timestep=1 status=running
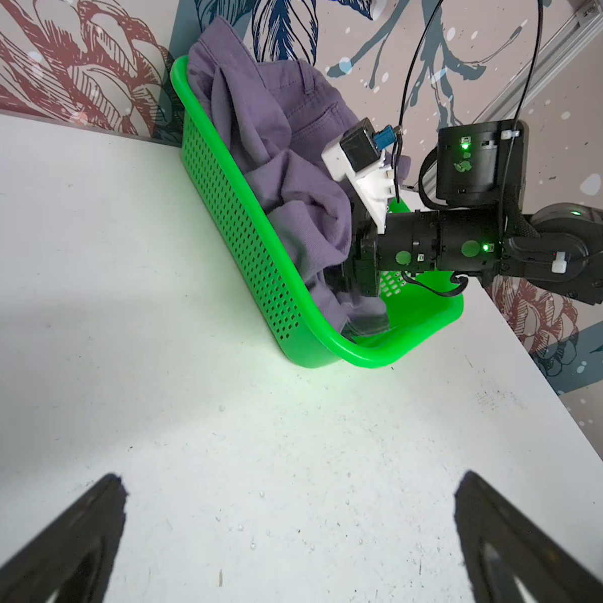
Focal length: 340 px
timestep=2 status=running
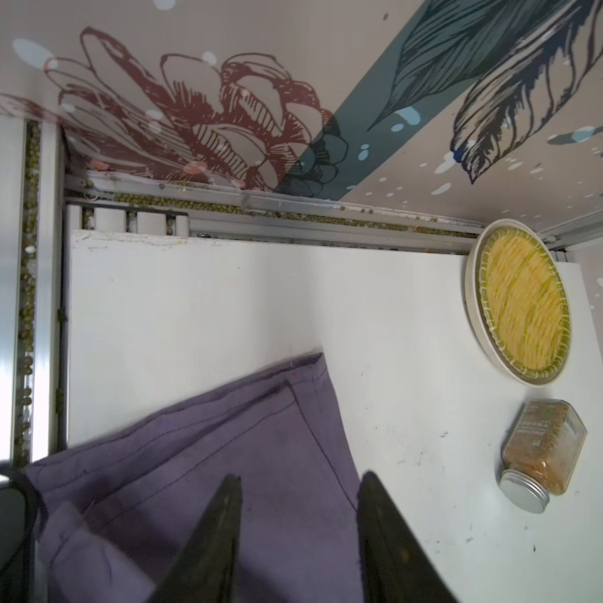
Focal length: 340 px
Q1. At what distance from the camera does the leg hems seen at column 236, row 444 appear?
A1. 25.7 cm

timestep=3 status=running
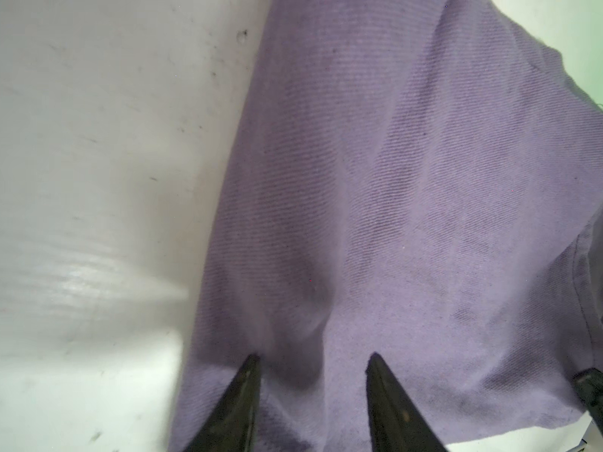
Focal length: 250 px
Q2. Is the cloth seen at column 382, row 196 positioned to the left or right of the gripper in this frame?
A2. Right

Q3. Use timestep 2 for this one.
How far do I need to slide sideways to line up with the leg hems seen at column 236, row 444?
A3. 4.7 cm to the left

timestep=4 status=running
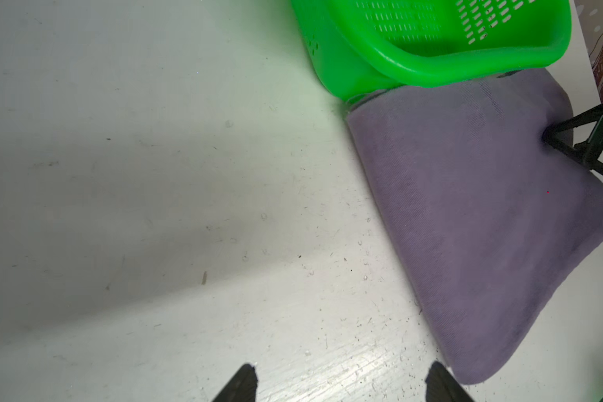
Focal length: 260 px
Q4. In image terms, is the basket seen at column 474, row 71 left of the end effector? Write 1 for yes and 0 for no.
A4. 0

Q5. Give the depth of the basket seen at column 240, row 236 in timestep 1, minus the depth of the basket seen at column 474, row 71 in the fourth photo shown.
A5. 17.1 cm

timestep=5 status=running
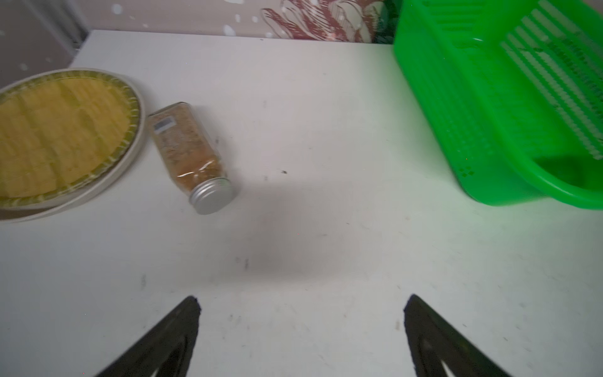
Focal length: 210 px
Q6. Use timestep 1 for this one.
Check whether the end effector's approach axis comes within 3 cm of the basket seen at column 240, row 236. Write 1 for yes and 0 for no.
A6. 0

